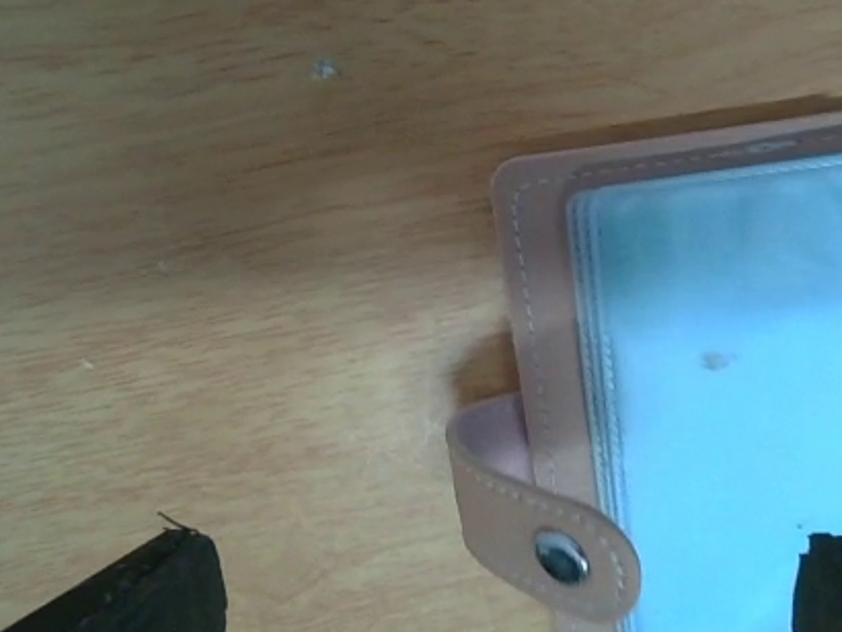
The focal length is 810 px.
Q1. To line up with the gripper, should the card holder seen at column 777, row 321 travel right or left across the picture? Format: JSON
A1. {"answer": "left"}

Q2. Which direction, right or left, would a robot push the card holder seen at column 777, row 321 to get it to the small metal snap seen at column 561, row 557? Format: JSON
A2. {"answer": "left"}

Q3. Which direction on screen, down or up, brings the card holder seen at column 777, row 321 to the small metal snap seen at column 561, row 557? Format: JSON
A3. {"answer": "down"}

